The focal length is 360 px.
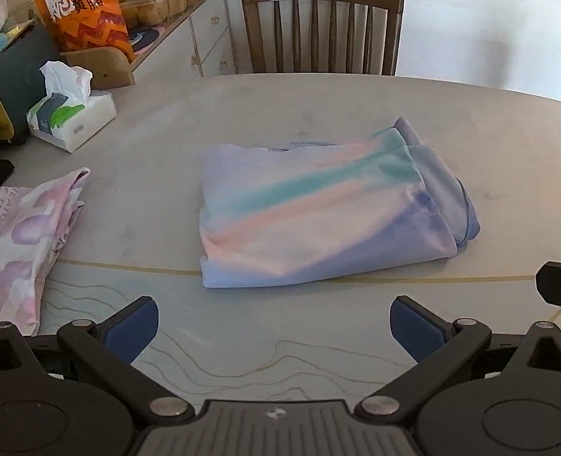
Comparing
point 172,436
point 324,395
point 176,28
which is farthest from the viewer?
point 176,28

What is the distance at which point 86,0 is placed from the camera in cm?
37.8

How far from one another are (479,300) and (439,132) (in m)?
0.196

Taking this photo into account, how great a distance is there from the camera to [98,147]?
37.9cm

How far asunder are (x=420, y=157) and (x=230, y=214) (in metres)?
0.164

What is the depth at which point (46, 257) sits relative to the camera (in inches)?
9.96

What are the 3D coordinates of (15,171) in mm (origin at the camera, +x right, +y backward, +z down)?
(-343, -371, -70)

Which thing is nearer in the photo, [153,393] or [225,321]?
[153,393]

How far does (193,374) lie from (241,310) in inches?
2.18

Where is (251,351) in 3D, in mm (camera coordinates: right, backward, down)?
(-19, -226, 81)

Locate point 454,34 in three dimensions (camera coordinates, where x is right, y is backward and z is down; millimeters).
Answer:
(519, -873, -567)

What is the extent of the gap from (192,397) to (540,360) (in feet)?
0.645

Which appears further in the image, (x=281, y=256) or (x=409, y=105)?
(x=409, y=105)

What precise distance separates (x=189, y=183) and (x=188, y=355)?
0.165 m

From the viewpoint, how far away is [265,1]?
862mm

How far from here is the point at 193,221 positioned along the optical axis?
29.8 centimetres

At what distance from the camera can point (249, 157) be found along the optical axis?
30.3 cm

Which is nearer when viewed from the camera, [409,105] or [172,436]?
[172,436]

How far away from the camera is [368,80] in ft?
1.382

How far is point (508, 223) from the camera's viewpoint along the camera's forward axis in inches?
10.65

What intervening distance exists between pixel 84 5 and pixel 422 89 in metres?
0.477

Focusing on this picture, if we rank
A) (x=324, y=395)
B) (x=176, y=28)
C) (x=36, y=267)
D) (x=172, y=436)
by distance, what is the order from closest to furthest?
(x=172, y=436) → (x=324, y=395) → (x=36, y=267) → (x=176, y=28)

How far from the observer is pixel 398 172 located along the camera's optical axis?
28.0 cm
